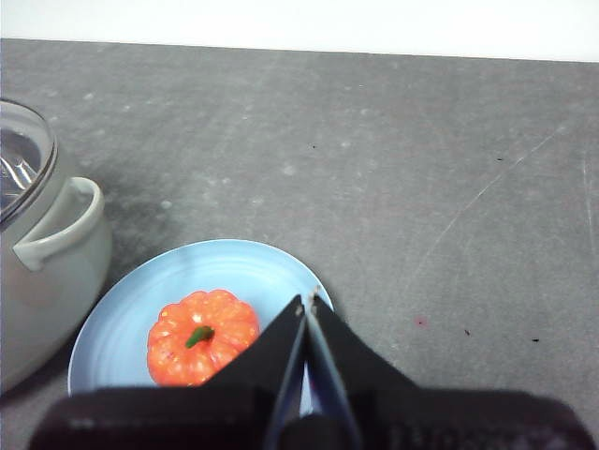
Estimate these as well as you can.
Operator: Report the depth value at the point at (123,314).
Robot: Depth: 35.5 cm.
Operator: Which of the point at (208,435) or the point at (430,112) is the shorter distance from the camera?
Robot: The point at (208,435) is the nearer one.
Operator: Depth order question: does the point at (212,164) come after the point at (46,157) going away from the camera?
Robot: yes
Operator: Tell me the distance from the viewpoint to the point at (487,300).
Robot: I'd estimate 36.4 cm.
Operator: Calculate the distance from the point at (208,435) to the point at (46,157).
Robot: It comes to 31.0 cm.
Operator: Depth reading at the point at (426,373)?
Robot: The point at (426,373) sits about 32.1 cm away.
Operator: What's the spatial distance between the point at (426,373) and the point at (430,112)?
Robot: approx 38.0 cm
